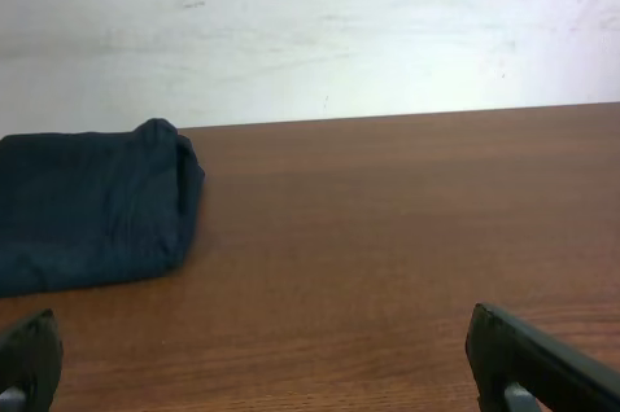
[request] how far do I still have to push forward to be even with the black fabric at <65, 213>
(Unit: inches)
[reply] 9.9 inches
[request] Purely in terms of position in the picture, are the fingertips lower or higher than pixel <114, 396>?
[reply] higher
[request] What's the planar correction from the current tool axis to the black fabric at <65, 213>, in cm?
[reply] left 17.9 centimeters; down 11.9 centimeters
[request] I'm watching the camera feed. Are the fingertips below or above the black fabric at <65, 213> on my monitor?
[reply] below
